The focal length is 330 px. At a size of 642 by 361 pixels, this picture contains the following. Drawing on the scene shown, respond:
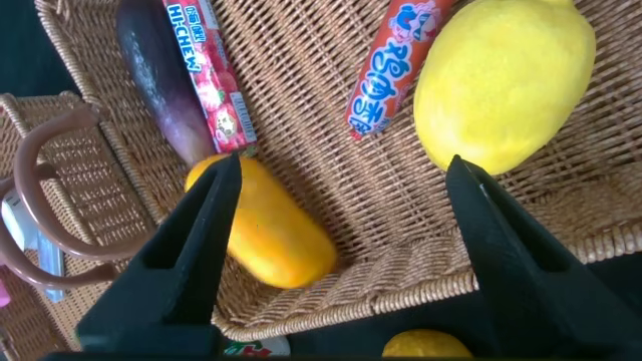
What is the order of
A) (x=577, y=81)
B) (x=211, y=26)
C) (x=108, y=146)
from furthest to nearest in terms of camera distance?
1. (x=108, y=146)
2. (x=211, y=26)
3. (x=577, y=81)

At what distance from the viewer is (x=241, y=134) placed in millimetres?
247

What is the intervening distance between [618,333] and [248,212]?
19.4cm

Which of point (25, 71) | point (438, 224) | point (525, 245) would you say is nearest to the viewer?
point (525, 245)

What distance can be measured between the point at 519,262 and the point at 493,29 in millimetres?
88

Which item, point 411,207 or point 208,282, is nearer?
point 208,282

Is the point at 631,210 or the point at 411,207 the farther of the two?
the point at 411,207

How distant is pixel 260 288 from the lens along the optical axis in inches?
10.73

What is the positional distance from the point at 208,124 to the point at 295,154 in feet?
0.24

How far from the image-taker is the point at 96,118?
0.23 metres

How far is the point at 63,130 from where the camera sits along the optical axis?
0.734ft

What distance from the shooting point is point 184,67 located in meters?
0.24

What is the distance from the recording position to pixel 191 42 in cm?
23.2

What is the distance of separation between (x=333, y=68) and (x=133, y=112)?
0.530 feet

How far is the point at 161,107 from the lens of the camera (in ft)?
0.81

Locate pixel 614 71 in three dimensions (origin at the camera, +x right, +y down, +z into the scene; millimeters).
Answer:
(141, -54, 154)

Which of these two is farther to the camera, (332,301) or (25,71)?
(25,71)

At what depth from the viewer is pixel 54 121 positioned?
22.0 cm

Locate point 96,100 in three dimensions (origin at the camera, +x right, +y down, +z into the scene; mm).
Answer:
(-163, -61, 237)

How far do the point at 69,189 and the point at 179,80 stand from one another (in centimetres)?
16.3

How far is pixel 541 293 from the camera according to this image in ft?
0.24

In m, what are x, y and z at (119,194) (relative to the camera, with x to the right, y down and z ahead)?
(-0.207, 0.010, 0.336)

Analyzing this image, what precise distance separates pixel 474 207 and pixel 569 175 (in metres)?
0.11
